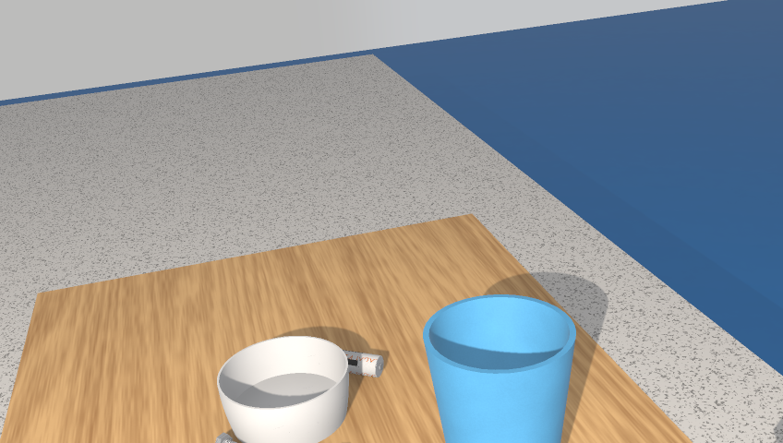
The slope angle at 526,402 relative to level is 83°.
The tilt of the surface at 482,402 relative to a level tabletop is 83°.
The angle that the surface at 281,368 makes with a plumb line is 9°.
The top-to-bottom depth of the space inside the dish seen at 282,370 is 26 millimetres.
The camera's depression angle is 23°.
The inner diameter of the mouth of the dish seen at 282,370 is 76 millimetres.
